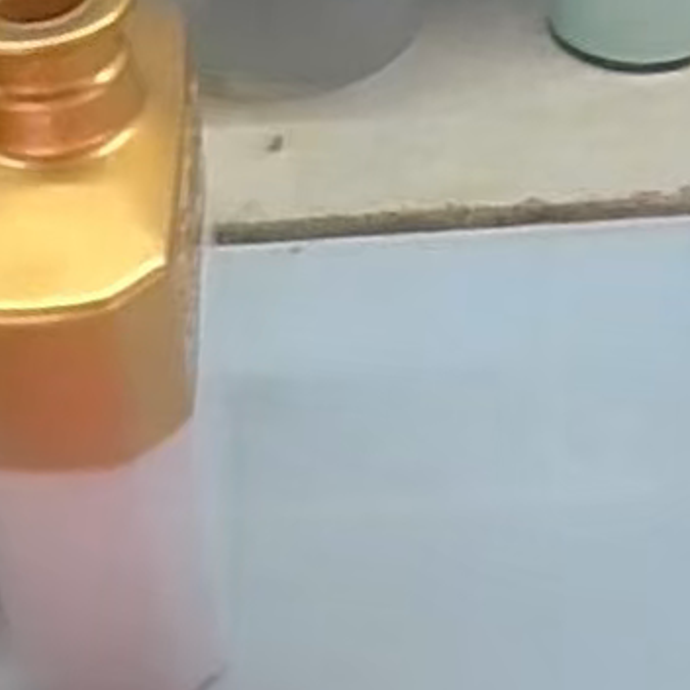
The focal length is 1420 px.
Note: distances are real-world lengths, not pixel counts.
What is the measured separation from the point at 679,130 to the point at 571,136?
36mm

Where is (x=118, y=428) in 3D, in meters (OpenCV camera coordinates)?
(-0.046, 0.017, 0.286)

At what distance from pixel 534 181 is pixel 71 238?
240 mm

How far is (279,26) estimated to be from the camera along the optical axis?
0.499 m

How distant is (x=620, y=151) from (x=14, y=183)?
262 millimetres

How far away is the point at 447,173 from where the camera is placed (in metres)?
0.483

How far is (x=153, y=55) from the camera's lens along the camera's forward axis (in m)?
0.297

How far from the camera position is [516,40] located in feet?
1.735

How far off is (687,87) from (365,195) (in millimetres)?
125

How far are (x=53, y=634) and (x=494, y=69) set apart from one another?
0.280 metres

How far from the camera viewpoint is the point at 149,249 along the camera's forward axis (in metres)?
0.267

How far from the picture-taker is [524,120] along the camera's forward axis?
50.0 centimetres

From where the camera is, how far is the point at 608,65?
51.4cm

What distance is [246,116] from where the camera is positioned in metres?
0.496

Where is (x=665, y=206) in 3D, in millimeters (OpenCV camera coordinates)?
(104, -46, 469)

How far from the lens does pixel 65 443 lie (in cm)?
28.9

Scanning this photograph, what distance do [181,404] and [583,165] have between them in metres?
0.233

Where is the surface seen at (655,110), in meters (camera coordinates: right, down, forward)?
(0.108, -0.082, 0.498)
